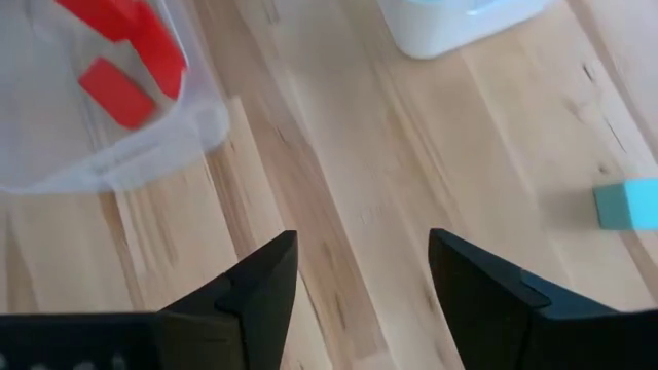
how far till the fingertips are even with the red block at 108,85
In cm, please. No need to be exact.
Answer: about 20 centimeters
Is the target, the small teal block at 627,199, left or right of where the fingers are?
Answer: right
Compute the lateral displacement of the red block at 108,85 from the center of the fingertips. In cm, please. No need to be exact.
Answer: 21 centimeters left
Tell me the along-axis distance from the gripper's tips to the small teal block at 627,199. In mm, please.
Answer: about 94 millimeters
